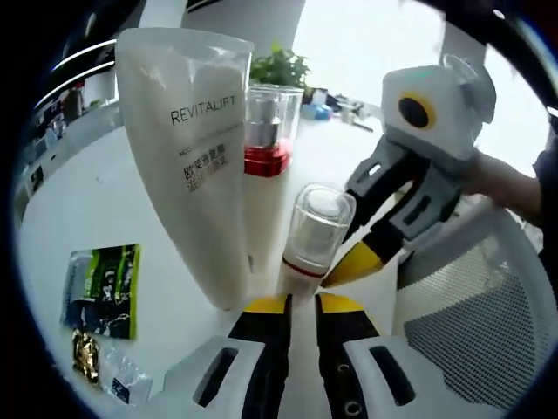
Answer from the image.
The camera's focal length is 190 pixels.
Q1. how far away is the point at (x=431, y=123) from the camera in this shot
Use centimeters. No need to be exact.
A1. 8 cm, roughly.

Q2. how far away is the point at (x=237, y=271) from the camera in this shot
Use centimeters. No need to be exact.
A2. 10 cm, roughly.

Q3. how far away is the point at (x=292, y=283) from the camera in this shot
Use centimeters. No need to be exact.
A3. 11 cm, roughly.

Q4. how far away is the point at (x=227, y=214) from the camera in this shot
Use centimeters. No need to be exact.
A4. 8 cm, roughly.

